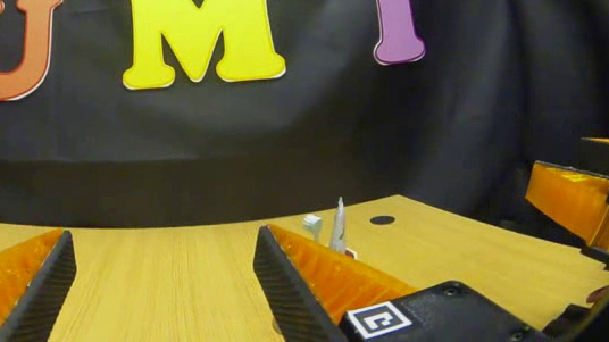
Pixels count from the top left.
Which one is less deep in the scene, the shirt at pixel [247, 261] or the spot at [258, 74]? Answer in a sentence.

I can't tell, because I don't see any shirt.

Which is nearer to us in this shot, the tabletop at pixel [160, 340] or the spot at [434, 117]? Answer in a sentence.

Between the spot at [434, 117] and the tabletop at pixel [160, 340], the nearer to the camera turns out to be the tabletop at pixel [160, 340].

